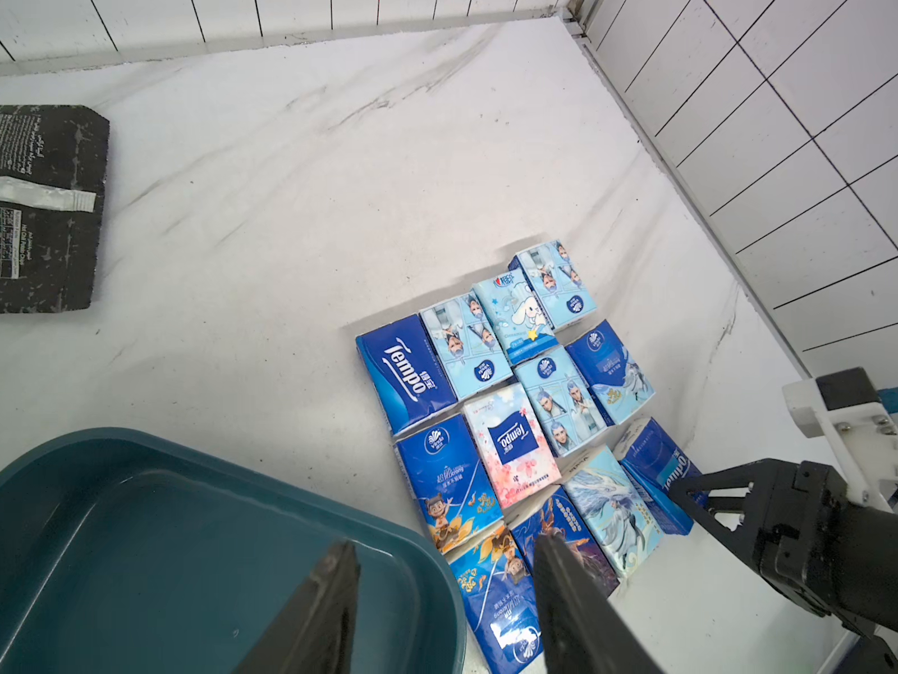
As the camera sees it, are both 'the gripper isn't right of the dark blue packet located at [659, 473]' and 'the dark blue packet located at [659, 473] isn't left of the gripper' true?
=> yes
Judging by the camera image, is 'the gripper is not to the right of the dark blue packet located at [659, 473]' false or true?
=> true
